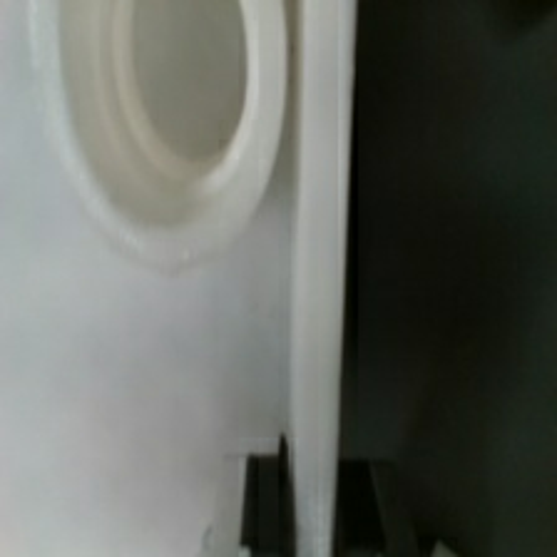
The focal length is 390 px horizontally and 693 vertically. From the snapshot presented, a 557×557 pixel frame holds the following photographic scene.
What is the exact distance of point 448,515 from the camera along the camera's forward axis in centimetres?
10.8

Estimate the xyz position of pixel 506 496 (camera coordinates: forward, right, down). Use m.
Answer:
(0.108, 0.061, 0.034)

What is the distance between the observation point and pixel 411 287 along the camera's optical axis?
0.314 feet

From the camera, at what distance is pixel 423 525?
108 millimetres

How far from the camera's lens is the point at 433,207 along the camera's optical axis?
0.092 meters

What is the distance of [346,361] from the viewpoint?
0.326 ft

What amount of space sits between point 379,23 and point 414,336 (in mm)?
43

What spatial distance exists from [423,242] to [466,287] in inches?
0.51

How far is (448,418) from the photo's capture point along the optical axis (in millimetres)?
102

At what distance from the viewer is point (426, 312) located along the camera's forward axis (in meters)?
0.097

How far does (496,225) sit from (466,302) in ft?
0.040

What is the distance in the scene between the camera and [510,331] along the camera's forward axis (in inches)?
3.89

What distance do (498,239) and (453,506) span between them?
1.67 inches

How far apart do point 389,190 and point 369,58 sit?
0.017m

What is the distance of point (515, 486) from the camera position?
0.351 feet

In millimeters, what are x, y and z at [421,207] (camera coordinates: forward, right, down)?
(92, 33, -9)

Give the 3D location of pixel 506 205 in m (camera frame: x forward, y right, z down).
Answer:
(0.093, 0.053, -0.009)
